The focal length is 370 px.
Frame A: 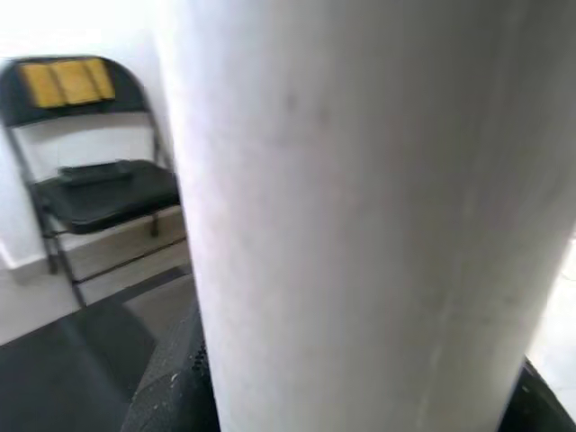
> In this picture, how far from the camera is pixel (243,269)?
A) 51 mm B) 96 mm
A)
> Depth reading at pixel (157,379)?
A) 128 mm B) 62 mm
B)
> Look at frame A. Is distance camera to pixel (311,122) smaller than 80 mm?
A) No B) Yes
B)
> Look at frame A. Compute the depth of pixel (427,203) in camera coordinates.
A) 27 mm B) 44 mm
B)
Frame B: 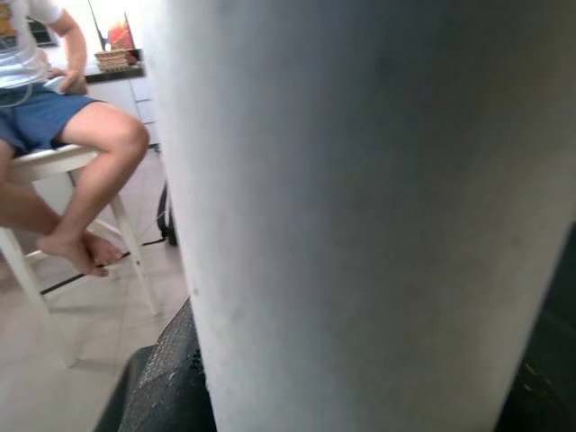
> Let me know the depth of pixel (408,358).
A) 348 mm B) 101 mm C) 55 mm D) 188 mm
C)
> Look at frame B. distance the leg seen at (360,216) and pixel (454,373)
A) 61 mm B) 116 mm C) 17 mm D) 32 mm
D)
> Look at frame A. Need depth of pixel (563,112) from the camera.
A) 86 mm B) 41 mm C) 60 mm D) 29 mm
B)
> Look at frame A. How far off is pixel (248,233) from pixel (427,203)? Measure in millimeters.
23 mm
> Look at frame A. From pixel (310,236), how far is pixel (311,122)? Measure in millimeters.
14 mm
